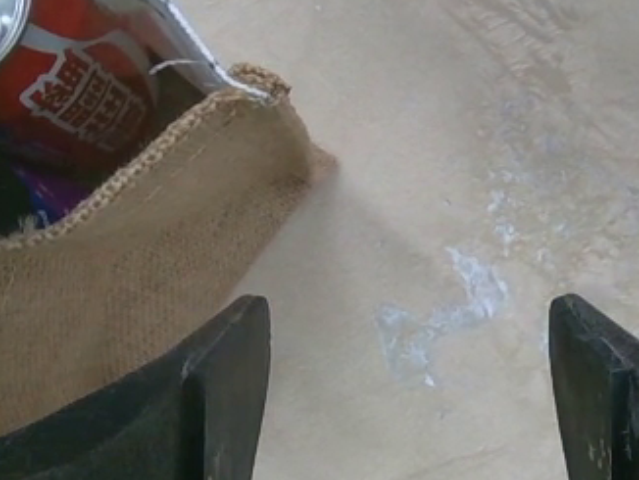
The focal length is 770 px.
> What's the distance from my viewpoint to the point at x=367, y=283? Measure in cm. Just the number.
30.8
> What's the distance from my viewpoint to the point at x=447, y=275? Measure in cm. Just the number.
30.7
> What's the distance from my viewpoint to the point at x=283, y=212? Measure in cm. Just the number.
30.5
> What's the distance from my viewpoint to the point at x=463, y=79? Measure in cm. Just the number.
31.1
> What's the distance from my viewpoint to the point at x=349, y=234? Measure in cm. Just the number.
31.0
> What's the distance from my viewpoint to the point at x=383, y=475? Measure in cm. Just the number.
30.5
